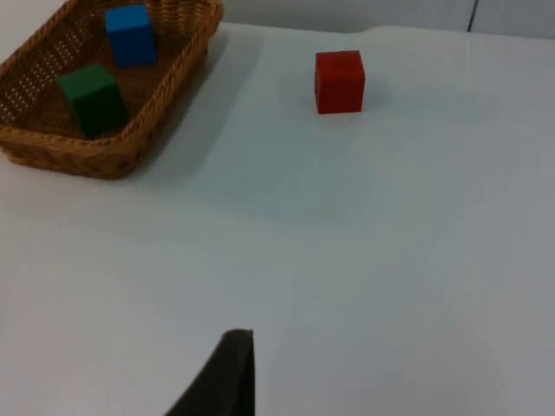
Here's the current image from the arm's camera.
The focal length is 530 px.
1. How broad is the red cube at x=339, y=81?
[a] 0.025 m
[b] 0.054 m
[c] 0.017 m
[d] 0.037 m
b
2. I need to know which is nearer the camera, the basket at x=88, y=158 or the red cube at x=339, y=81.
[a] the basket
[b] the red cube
a
